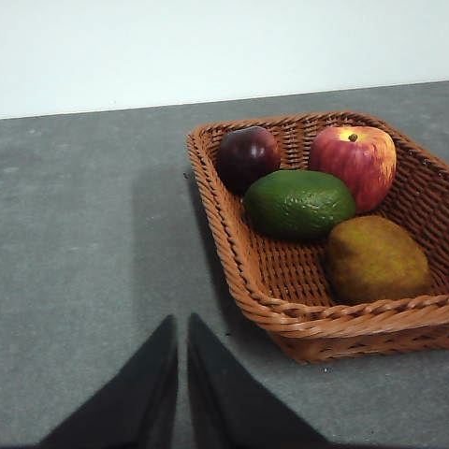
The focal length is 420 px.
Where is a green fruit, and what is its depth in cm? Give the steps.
Pixel: (299, 205)
Edge pixels: (243, 204), (354, 204)
Size in pixels = 354 − 243 = 111 px
True size ≈ 8.5 cm
Depth = focal length × true size ÷ size in pixels = 420 × 8.5 ÷ 111 = 32.2 cm
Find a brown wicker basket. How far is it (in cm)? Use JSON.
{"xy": [276, 280], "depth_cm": 30.5}
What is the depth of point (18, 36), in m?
0.628
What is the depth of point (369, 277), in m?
0.252
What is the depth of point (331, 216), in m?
0.314
